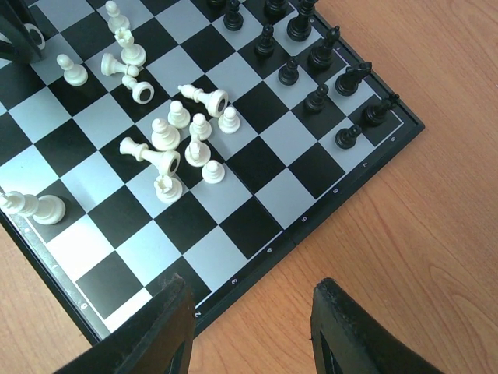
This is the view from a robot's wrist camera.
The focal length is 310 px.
[INFO] fingertips to the white pawn near 75,73 along approach axis: 0.154m
[INFO] fingertips to the board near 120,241 along approach axis: 0.094m
[INFO] fingertips to the black square near 110,284 along approach axis: 0.078m
[INFO] left/right shift for the black square near 110,284: 0.094m left
[INFO] planar fingertip move to the white pawn near 75,73: 0.128m left / 0.051m up
[INFO] gripper lateral delta to the board: 0.089m left
